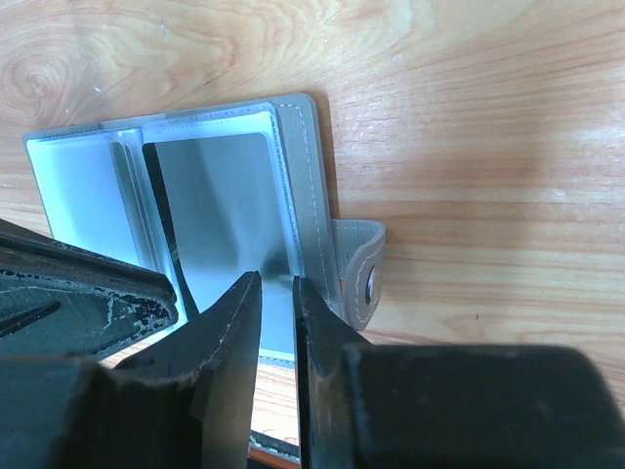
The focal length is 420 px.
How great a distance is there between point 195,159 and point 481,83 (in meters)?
0.093

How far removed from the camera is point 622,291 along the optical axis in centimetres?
11.1

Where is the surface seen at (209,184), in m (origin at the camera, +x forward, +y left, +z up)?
(0.148, 0.037, 0.018)

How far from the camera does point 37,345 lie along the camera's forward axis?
0.122 metres

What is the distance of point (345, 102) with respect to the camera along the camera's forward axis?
0.413 ft

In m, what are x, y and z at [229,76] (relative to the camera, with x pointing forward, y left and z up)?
(0.140, 0.028, 0.053)

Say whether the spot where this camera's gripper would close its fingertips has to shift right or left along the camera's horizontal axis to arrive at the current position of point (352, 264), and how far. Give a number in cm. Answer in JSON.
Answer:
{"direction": "right", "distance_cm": 2.5}

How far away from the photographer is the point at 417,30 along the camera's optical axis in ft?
0.364

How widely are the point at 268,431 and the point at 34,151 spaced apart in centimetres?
16.8

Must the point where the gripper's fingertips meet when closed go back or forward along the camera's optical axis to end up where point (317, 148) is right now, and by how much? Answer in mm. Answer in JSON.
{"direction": "back", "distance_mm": 19}

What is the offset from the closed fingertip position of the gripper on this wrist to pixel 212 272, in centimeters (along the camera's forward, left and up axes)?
(1.5, 2.6, 0.2)

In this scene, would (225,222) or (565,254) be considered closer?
(565,254)

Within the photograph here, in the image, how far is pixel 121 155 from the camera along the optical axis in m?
0.161

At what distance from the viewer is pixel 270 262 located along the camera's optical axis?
14.9cm

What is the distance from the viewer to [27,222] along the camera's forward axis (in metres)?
0.229

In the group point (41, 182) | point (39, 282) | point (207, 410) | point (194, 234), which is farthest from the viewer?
point (41, 182)

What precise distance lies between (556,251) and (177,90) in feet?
0.439

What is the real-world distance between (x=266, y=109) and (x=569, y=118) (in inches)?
3.19

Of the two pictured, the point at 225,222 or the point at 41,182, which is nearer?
the point at 225,222

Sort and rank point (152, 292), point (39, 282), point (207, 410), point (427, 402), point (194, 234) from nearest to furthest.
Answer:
point (427, 402)
point (207, 410)
point (39, 282)
point (152, 292)
point (194, 234)

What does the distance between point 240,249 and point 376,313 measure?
0.053 meters

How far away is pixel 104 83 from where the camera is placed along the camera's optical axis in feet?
0.547

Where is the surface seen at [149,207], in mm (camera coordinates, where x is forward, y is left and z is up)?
(164, 65, 11)

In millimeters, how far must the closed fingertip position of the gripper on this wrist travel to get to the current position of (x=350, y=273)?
33

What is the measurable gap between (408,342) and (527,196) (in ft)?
0.198

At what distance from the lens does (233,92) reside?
142 millimetres
